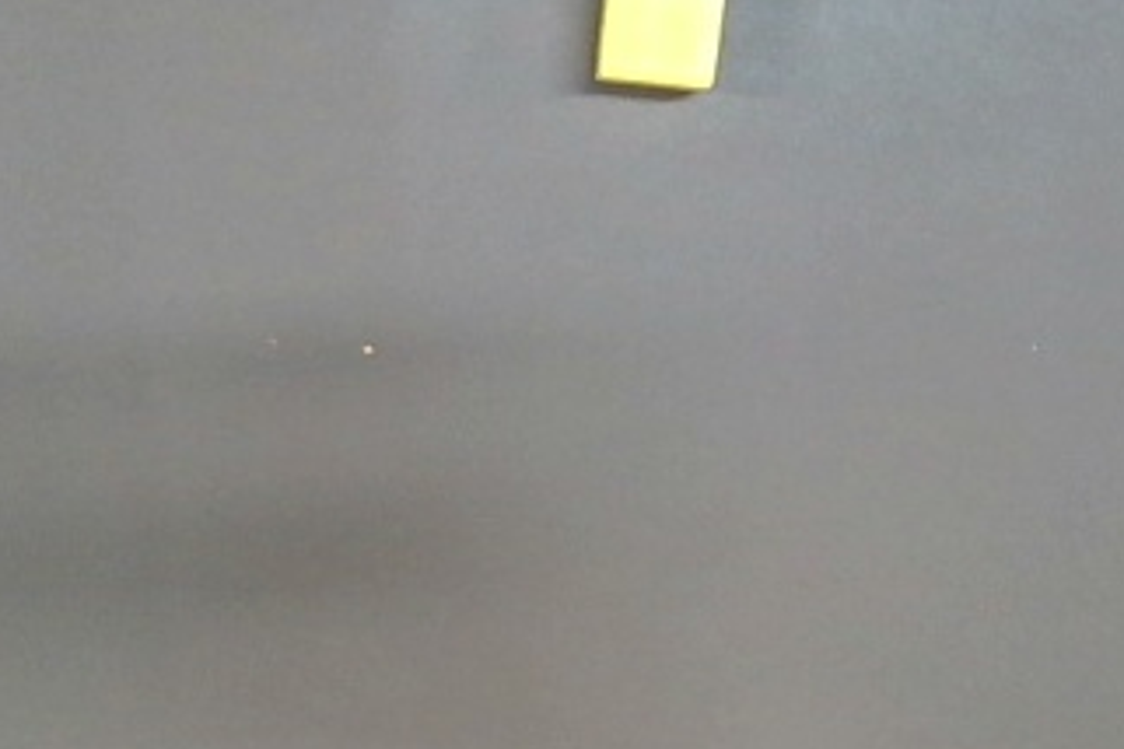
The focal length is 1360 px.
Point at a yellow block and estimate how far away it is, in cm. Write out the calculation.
Location: (663, 8)
Endpoints: (605, 19), (720, 32)
Size in pixels = sqrt((720 - 605)**2 + (32 - 19)**2) = 116 px
True size ~ 4.9 cm
Distance from the camera = focal length * true size / size in pixels = 1360 * 4.9 / 116 = 57.4 cm
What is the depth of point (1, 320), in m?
0.64
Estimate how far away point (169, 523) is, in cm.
65.7
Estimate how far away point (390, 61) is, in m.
0.62
